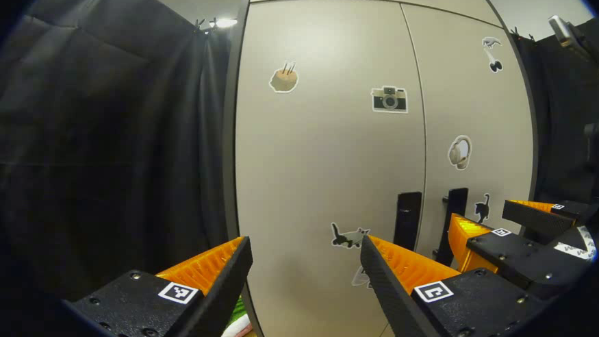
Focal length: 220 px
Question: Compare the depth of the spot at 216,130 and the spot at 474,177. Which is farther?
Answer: the spot at 216,130

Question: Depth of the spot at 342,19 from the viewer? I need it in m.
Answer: approximately 0.238 m

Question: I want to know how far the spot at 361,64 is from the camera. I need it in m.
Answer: approximately 0.242 m

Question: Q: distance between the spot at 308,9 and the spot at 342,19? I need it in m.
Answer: approximately 0.056 m

